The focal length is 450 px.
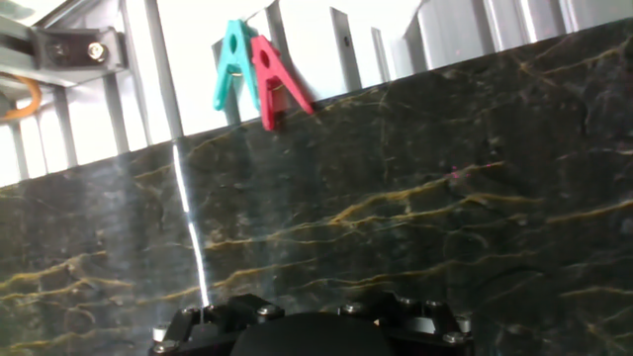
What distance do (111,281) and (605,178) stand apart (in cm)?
30.5

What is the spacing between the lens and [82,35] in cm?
28.6

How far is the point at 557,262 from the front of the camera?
0.805 ft

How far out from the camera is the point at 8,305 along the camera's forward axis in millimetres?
313

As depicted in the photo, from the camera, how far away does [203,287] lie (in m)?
0.285

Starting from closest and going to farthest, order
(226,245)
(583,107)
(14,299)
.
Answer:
(583,107)
(226,245)
(14,299)

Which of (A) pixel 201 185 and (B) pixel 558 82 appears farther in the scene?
(A) pixel 201 185

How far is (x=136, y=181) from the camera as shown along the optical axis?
29.4cm

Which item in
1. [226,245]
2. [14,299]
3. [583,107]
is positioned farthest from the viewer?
[14,299]

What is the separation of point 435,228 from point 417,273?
2.8 centimetres

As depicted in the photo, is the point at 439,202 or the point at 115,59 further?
the point at 115,59

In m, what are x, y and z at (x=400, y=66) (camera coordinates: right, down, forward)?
(0.047, -0.063, 0.263)

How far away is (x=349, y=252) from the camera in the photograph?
0.877 feet

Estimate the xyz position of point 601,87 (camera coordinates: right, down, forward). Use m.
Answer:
(0.152, -0.046, 0.242)

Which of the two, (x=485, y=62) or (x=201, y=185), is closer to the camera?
(x=485, y=62)

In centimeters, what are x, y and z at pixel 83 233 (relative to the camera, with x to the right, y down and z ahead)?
(-15.8, 4.1, 30.2)

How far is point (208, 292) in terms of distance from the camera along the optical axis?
28.4 centimetres

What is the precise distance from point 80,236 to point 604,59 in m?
0.337

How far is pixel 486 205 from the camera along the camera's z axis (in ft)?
0.828

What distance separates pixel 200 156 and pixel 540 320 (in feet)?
0.726

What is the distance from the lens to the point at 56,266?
306mm

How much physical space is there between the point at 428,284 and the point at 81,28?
279 mm

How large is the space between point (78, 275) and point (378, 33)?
0.825 feet
